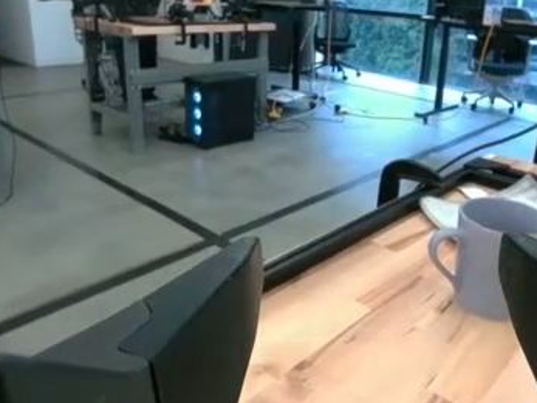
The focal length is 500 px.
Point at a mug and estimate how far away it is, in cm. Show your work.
Position in the image: (494, 213)
Edge pixels: (456, 302), (510, 200)
Size in the image = √((510 - 456)² + (302 - 200)²) = 115 px
Physical size ≈ 11.8 cm
Distance = focal length · physical size / size in the image = 500 · 11.8 / 115 = 51.3 cm
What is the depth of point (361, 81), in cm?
562.6
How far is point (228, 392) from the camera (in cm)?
8.4
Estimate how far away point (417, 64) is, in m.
5.230
